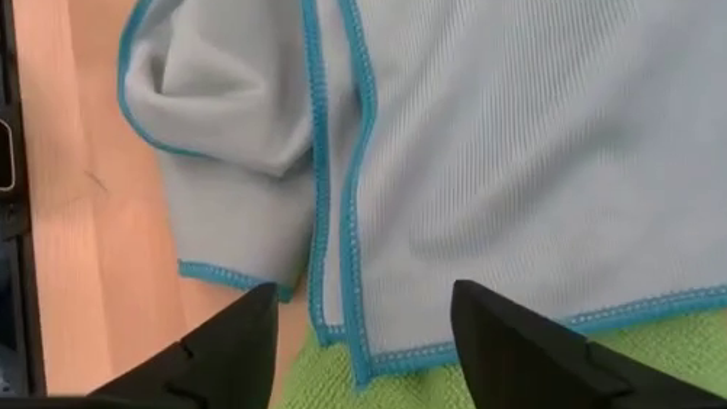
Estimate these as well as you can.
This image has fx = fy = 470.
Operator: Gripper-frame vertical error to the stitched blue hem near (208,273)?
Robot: 2.6 cm down
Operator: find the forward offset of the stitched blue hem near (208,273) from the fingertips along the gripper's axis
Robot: 6.4 cm
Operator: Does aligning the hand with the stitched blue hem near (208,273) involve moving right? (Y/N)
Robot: N
